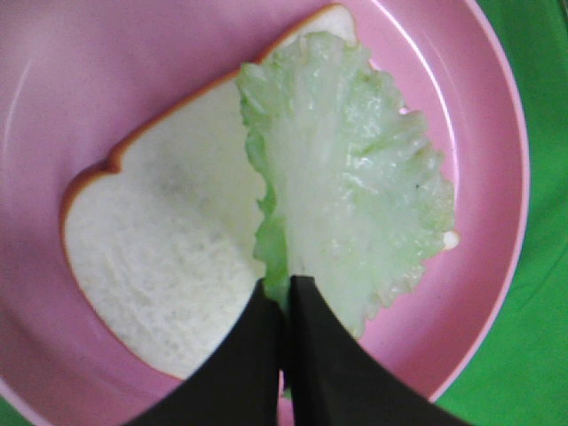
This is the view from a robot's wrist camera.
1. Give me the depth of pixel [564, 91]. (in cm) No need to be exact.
Depth: 22 centimetres.
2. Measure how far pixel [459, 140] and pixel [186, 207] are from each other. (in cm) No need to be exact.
Close to 12 centimetres.
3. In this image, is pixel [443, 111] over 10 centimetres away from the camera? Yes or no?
Yes
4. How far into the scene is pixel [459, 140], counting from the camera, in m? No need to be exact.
Somewhere near 0.19 metres.
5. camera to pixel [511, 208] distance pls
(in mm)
I'd estimate 180 millimetres.
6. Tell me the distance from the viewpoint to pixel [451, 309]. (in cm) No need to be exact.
Somewhere near 19 centimetres.
